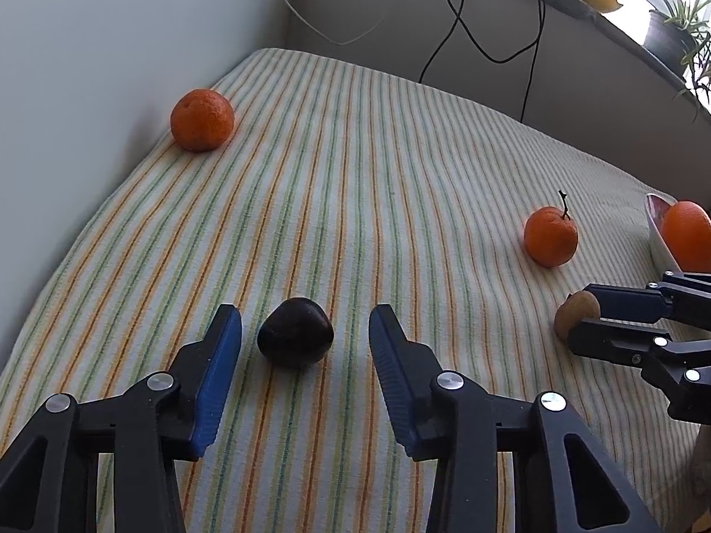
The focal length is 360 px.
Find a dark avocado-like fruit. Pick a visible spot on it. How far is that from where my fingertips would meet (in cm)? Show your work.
Where the fingertips would meet: pixel (304, 315), depth ≈ 13.1 cm
Dark avocado-like fruit: pixel (294, 337), depth ≈ 10.8 cm
Forward = object depth − fingertip depth = 10.8 − 13.1 = -2.3 cm
Right of the fingertips ≈ -0.3 cm
Down from the fingertips ≈ 0.1 cm
Total distance = √(forward² + right² + down²) = √((-2.3)² + (-0.3)² + 0.1²) = 2.3 cm
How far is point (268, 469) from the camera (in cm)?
9.1
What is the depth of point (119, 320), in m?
0.118
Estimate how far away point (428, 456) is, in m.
0.064
